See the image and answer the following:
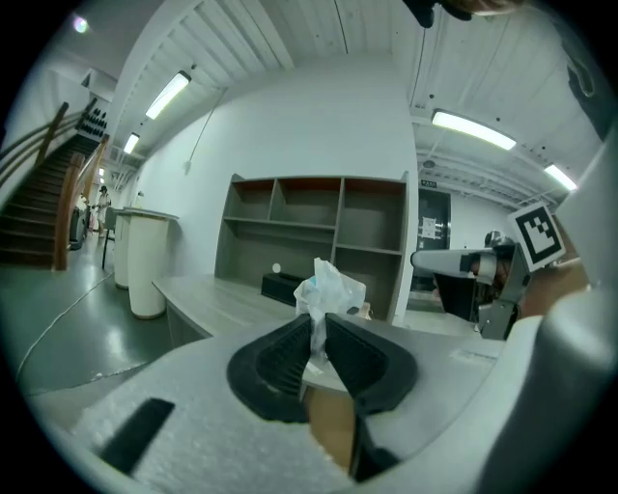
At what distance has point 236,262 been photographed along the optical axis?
0.80 m

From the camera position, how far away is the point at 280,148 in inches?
31.15

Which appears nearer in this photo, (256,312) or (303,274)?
(256,312)

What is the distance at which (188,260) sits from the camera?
972 millimetres

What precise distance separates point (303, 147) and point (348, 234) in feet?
1.88

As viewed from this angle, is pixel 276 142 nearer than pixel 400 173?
No

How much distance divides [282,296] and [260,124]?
1.17 metres

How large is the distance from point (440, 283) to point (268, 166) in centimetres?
94.5

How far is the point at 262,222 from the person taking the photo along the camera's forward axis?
63.1 centimetres

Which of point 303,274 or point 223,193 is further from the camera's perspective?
point 223,193

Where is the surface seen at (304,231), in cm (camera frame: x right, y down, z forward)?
(-3.2, -7.1, 69.6)

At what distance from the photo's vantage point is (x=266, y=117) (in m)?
0.85

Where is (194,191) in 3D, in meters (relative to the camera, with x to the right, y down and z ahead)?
(-1.001, -0.467, 1.010)

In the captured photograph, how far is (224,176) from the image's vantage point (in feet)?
2.99

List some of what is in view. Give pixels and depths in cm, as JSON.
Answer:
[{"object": "grey desk", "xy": [217, 300], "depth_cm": 46.5}]

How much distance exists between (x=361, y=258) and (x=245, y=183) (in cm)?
70.4

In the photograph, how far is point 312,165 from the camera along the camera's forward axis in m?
0.72

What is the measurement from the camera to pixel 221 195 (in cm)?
90.1
